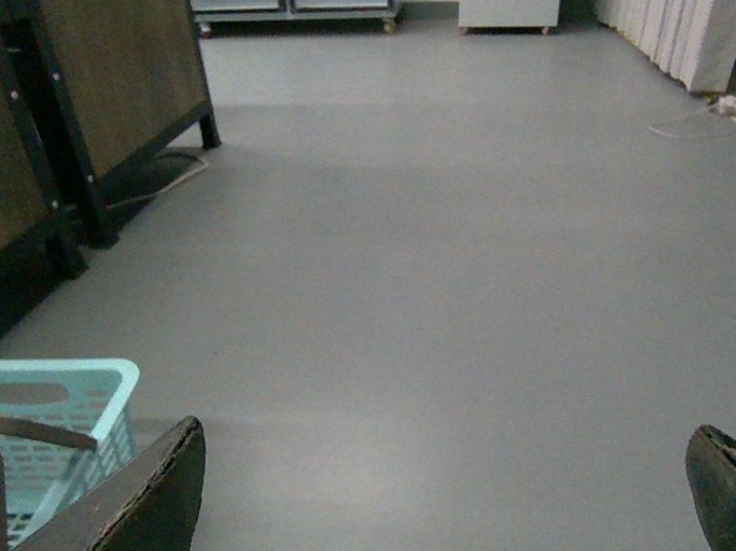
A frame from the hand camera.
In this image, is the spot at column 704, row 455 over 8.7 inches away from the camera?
no

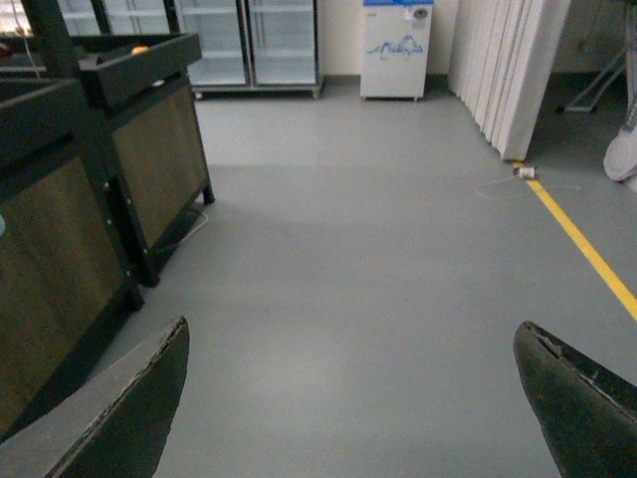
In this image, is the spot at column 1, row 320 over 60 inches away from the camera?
no

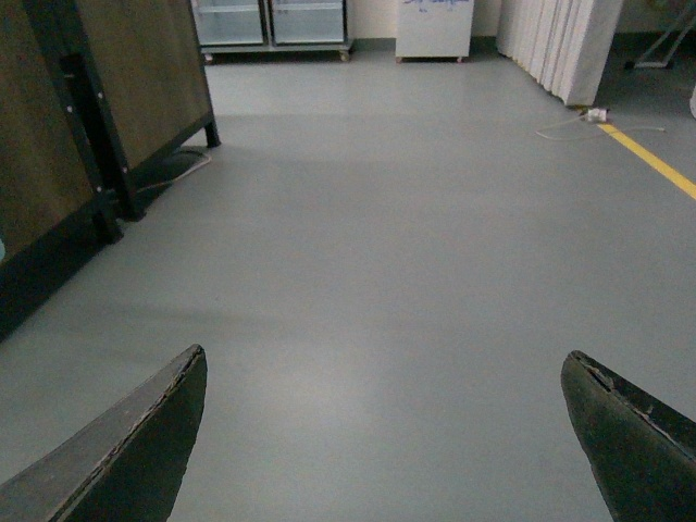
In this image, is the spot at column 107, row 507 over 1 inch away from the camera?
yes

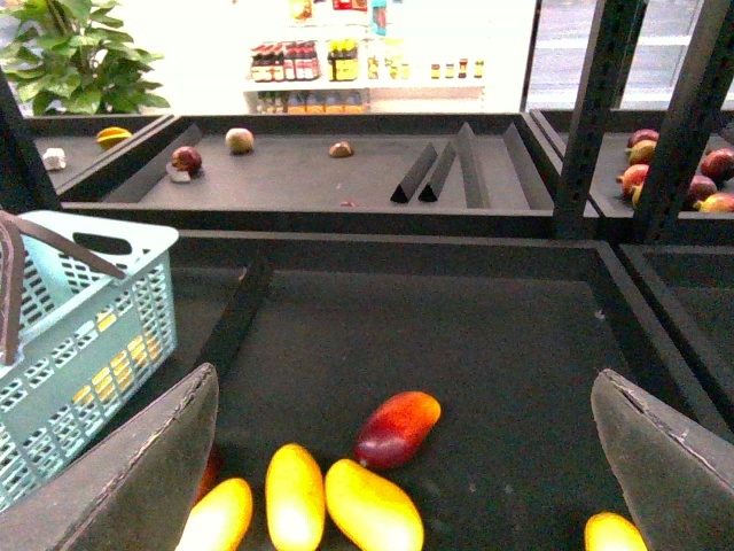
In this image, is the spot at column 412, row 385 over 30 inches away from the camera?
no

